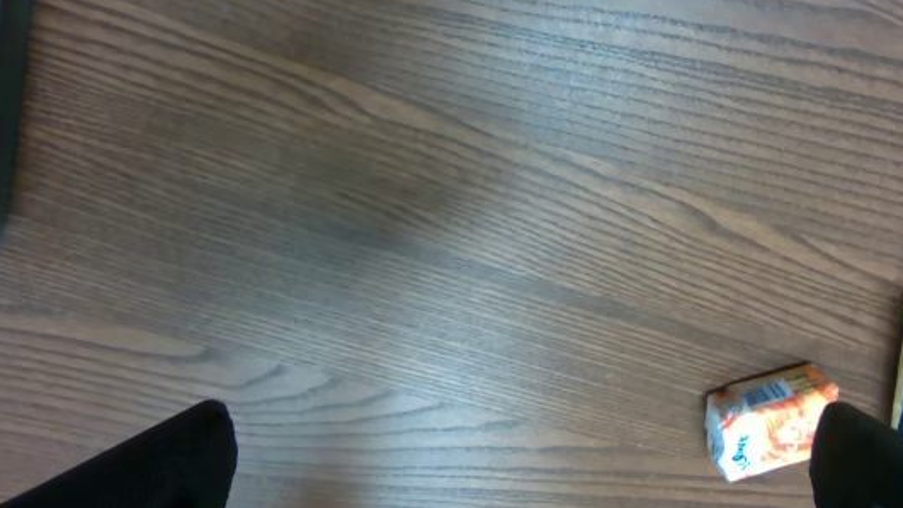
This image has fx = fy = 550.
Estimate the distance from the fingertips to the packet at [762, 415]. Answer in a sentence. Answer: The packet at [762, 415] is 28.0 cm away.
